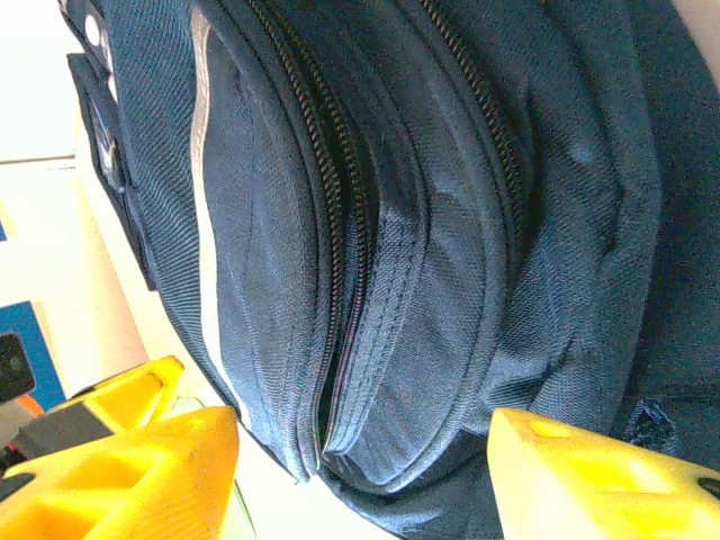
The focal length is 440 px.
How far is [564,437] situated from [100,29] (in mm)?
274

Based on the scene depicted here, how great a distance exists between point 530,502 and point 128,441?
0.068 metres

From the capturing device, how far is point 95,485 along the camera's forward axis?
6.9cm

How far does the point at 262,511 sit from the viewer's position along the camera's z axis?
543 mm

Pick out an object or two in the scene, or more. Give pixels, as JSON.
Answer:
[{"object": "bag", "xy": [450, 225]}]

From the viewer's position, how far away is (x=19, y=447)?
0.242 m

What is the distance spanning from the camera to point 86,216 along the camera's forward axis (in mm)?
804

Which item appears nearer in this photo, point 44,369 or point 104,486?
point 104,486

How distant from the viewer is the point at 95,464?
0.070 m

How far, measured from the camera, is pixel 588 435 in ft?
0.252

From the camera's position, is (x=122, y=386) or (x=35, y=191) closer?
(x=122, y=386)

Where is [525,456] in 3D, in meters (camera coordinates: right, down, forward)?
(0.029, 0.032, 0.075)

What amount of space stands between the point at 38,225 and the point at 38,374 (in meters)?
0.255

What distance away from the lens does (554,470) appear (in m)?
0.066

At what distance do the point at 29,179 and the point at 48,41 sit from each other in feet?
1.015

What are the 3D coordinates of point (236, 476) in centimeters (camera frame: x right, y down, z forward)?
(-16.0, 27.3, 58.2)

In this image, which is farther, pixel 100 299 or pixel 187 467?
pixel 100 299

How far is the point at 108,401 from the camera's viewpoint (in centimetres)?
25.3
